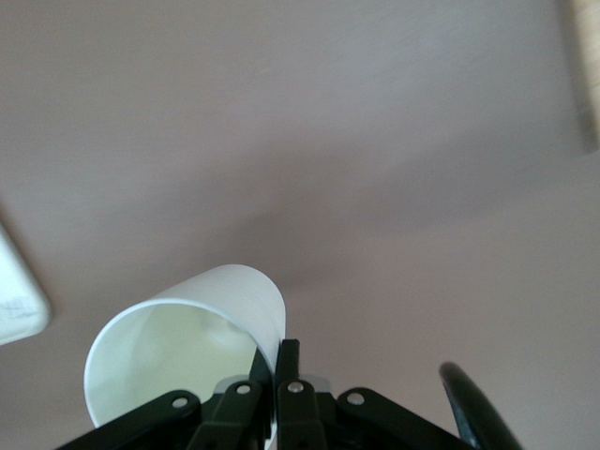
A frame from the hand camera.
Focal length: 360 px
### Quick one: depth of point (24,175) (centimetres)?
35.8 centimetres

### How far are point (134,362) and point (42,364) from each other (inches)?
14.9 inches

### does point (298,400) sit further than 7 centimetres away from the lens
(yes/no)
yes

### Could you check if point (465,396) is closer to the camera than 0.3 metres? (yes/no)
yes

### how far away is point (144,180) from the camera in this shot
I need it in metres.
0.351 metres

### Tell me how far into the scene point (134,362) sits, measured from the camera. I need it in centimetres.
15.3 centimetres

